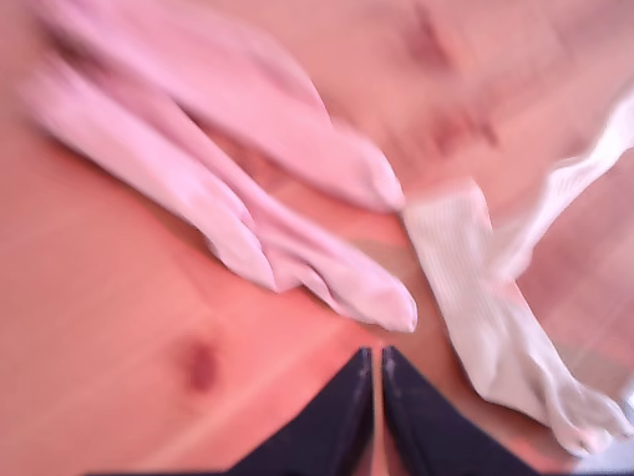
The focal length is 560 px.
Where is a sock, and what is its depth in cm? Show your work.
Position in the image: (515, 366)
Endpoints: (421, 201), (584, 455)
Span in the image = sqrt((584 - 421)^2 + (455 - 201)^2) = 302 px
True span ≈ 20.5 cm
Distance = focal length * true span / span in the image = 560 * 20.5 / 302 = 38.0 cm
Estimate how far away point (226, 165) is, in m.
0.403
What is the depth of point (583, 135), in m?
0.541
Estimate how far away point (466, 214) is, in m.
0.430
